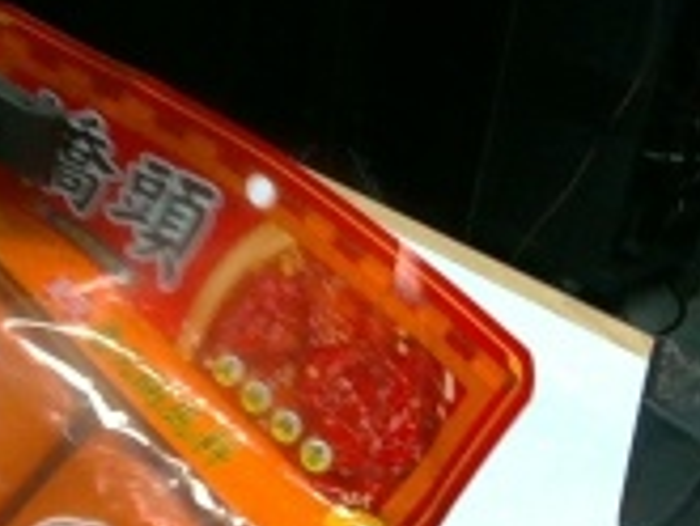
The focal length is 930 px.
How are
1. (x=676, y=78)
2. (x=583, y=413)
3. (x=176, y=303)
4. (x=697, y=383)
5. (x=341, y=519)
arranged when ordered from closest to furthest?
(x=697, y=383), (x=341, y=519), (x=176, y=303), (x=583, y=413), (x=676, y=78)

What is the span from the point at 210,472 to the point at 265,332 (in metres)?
0.041

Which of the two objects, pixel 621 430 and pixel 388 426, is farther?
pixel 621 430

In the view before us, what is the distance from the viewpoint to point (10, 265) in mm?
276

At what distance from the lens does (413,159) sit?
1731 millimetres

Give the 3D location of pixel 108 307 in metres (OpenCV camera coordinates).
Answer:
(-0.072, 0.013, 0.268)

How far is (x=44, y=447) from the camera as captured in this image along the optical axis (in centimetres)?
24.5

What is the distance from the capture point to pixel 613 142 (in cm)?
168.4

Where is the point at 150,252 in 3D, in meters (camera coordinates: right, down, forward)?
(-0.059, -0.003, 0.266)

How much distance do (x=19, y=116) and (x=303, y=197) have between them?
87 mm

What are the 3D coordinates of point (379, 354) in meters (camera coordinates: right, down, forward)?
(0.007, 0.024, 0.243)

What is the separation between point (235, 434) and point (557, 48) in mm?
1425

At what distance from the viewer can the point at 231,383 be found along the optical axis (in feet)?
0.846

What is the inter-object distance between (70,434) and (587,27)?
144.7 cm

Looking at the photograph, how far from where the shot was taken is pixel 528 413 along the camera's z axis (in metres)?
0.484

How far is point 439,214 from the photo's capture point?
1.719 m

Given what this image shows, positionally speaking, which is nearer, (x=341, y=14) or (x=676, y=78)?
(x=341, y=14)

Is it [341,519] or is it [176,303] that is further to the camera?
[176,303]

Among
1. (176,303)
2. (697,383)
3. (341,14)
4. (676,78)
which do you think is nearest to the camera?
(697,383)

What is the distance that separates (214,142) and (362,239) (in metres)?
0.050

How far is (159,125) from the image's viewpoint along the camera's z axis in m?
0.259

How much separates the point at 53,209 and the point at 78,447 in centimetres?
7.7

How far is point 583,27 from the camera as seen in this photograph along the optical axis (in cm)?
156.1
